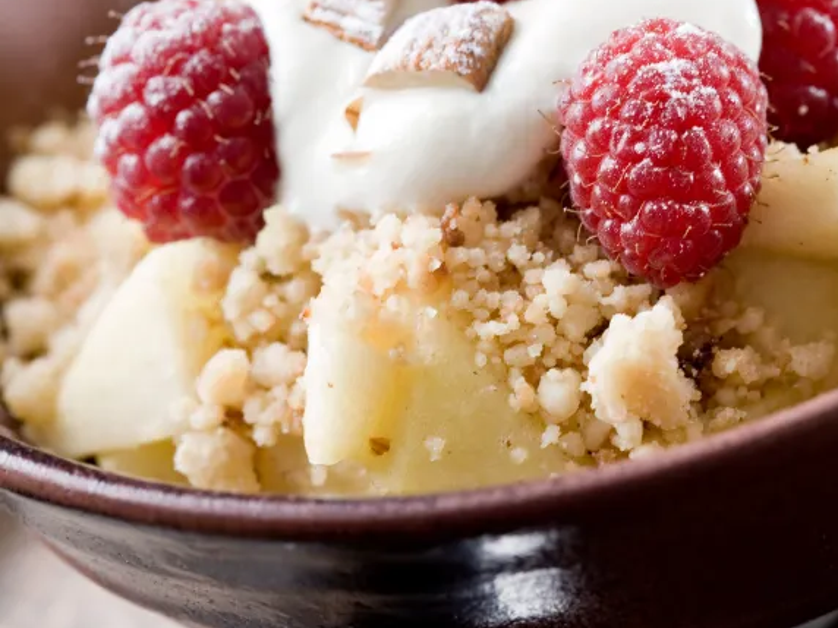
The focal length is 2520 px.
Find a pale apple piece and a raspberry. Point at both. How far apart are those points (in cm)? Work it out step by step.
Pale apple piece: pixel (413, 404), depth ≈ 23.8 cm
Raspberry: pixel (665, 148), depth ≈ 23.3 cm
Offset in the image plane ≈ 3.4 cm
Depth offset = 23.8 - 23.3 = 0.5 cm
Total distance = √(offset in the image plane² + depth offset²) = √(3.4² + 0.5²) = 3.4 cm
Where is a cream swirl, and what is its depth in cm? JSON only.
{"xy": [526, 72], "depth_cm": 24.9}
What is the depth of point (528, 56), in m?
0.25
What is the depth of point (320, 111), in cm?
25.9
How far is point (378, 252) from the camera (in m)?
0.24
